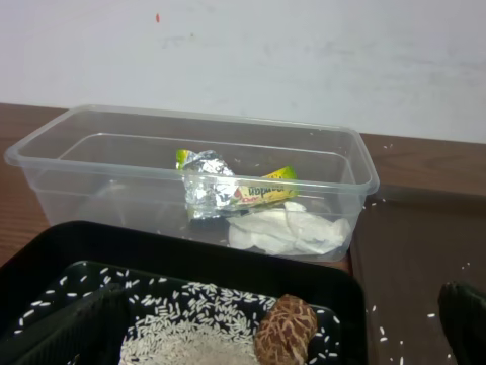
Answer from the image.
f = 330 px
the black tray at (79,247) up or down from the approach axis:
down
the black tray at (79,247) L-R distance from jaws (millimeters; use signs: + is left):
+188
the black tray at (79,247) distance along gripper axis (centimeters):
17.0
